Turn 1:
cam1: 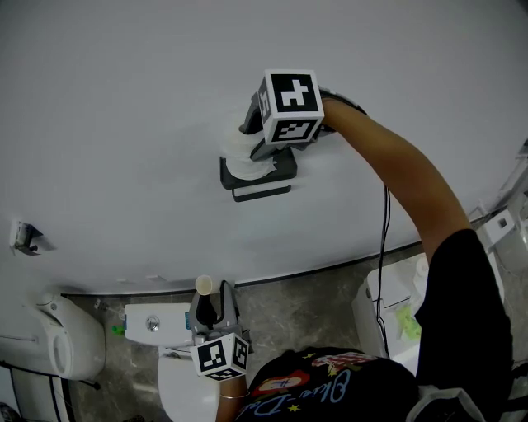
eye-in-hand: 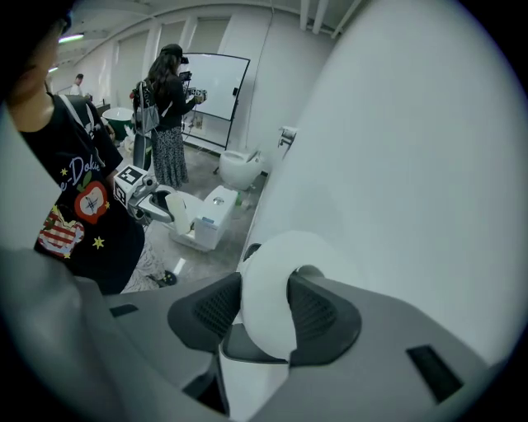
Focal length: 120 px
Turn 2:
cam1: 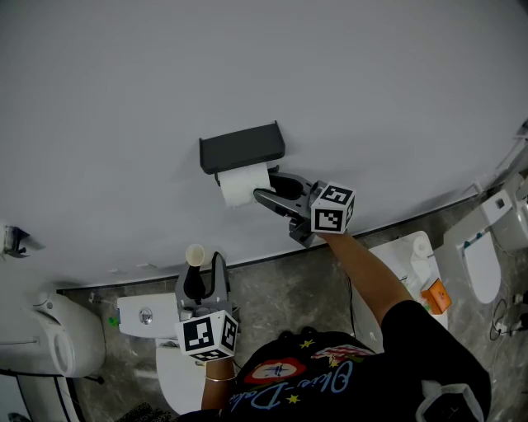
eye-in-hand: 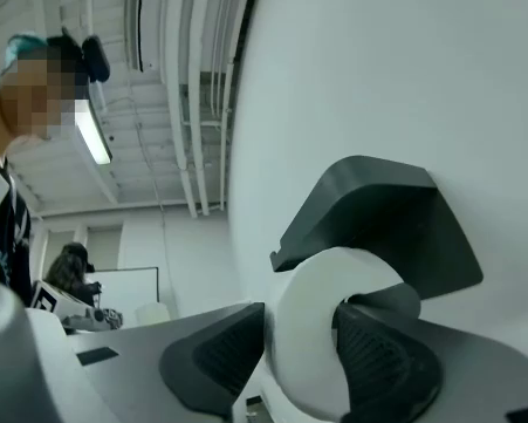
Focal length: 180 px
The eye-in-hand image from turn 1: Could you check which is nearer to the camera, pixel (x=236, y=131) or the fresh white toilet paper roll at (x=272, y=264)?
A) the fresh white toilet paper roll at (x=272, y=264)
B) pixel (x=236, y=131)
A

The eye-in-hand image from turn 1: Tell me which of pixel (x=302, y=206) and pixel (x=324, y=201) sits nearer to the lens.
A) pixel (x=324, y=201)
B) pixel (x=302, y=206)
A

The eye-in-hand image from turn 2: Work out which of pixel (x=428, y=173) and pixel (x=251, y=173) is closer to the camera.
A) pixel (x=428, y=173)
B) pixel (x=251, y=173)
A

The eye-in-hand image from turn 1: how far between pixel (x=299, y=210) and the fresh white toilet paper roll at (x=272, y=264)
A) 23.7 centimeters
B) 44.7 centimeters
A

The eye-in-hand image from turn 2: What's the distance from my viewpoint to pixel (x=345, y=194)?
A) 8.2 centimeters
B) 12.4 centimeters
A

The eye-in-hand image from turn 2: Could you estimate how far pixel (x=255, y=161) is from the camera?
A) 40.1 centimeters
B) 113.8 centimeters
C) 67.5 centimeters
C

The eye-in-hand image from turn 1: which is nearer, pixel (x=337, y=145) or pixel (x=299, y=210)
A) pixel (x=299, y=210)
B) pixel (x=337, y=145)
B

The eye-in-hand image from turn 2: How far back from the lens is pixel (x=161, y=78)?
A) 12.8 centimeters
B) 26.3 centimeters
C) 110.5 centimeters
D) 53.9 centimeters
C

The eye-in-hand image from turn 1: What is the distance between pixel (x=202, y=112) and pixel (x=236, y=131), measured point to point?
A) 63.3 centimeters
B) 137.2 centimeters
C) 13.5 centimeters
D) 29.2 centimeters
A

